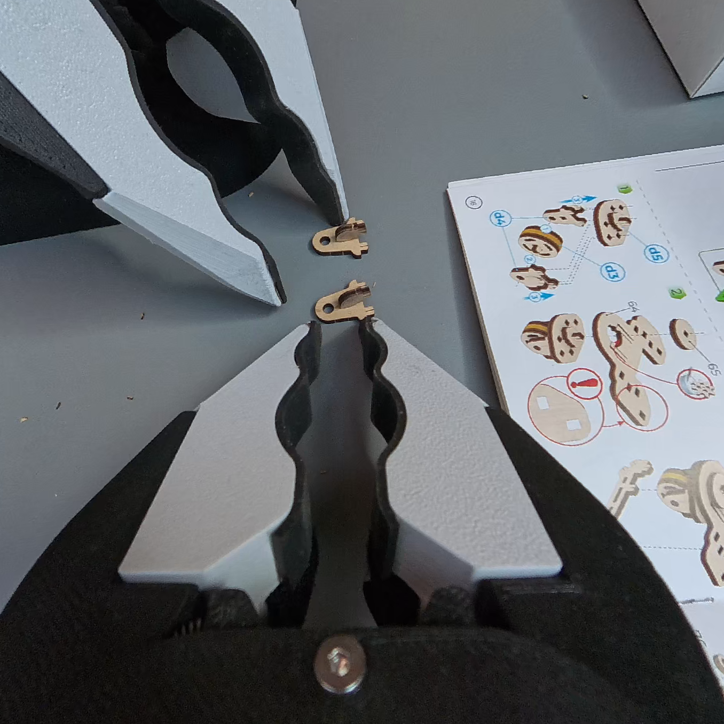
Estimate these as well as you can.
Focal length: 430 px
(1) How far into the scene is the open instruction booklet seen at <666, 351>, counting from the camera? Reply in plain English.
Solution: Maybe 5.5 in.
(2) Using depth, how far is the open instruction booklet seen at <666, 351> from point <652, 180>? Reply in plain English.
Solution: About 2.8 in apart.
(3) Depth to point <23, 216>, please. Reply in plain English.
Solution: It's 6.4 in away.
